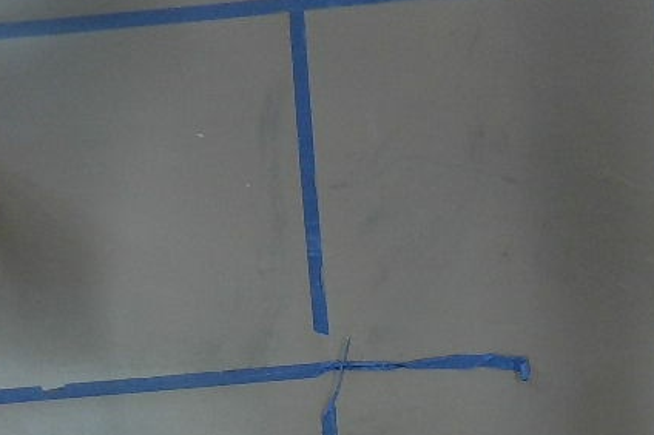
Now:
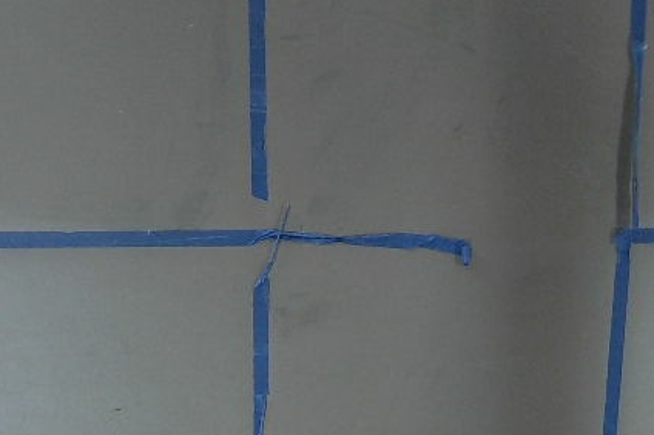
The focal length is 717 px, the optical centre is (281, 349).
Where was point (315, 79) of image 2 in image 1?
[365, 221]
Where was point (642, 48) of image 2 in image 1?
out of view
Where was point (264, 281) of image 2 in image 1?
[331, 410]
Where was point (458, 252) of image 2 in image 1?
[517, 368]
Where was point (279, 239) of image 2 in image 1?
[343, 370]
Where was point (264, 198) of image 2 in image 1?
[325, 332]
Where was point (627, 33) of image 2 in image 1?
out of view
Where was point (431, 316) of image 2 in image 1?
[495, 432]
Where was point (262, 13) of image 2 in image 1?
[313, 167]
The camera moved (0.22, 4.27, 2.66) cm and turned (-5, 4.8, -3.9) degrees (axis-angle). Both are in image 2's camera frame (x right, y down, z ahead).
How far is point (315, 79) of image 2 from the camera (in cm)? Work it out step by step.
In image 1: (365, 221)
Lens distortion: small
Without the rotation = (365, 221) rotated by (5, -4.8, 3.9) degrees = (316, 160)
Shift in y = 160 - 79 = 81 px
Pixels from centre = 160 - 349 = -189 px
Depth = (focal length * move down - pixels from centre * move ahead) / shift = (717 * 4.27 - (-189) * 2.66) / 81 = (3061.59 - (-502.74)) / 81 = 3564.33 / 81 = 44.0 cm
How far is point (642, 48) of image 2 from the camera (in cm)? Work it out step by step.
In image 1: out of view, so can't triangulate
Depth by eye ≈ 45.1 cm
